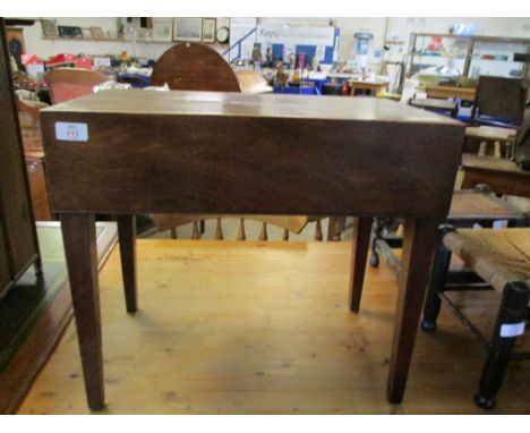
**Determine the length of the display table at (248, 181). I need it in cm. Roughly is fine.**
53 centimeters.

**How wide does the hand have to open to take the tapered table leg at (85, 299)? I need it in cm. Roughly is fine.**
3 centimeters.

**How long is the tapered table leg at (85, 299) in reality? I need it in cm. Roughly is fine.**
27 centimeters.

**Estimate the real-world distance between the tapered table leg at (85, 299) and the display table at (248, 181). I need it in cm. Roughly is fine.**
29 centimeters.

